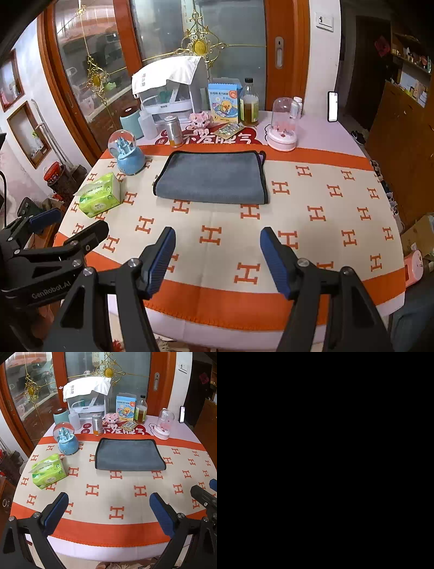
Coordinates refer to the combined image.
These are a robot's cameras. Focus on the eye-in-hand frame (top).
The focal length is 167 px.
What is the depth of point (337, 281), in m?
0.062
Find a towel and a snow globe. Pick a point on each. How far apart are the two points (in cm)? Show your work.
Towel: pixel (211, 177), depth ≈ 45.1 cm
Snow globe: pixel (127, 154), depth ≈ 46.4 cm
Offset in the image plane ≈ 27.8 cm
Depth offset = 46.4 - 45.1 = 1.3 cm
Distance = √(offset in the image plane² + depth offset²) = √(27.8² + 1.3²) = 27.8 cm
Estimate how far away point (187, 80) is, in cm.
51.7
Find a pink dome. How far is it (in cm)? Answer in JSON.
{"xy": [282, 125], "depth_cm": 47.2}
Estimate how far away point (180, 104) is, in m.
0.614
